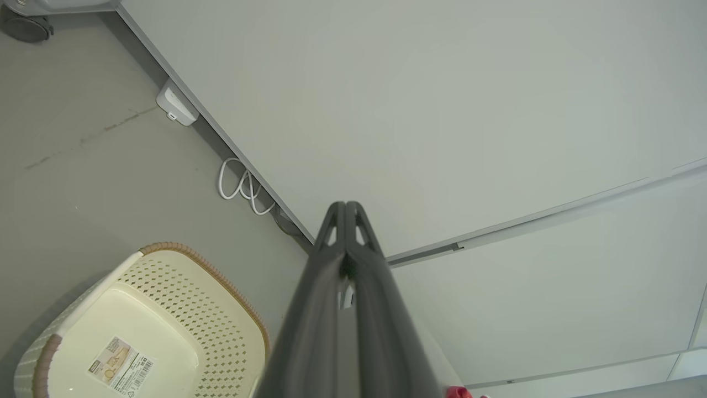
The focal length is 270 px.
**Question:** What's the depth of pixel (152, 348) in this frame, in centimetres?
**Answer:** Approximately 43.2 centimetres.

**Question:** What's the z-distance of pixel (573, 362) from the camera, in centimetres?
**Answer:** About 124.8 centimetres from the camera.

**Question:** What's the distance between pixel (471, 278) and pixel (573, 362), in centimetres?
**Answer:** Looks like 88.8 centimetres.

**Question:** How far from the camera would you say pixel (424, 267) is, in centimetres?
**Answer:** Maybe 94.8 centimetres.

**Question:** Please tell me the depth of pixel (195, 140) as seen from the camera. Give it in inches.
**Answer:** Pixel (195, 140) sits about 27.5 inches away.

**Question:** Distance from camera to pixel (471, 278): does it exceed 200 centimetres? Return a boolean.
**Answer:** False

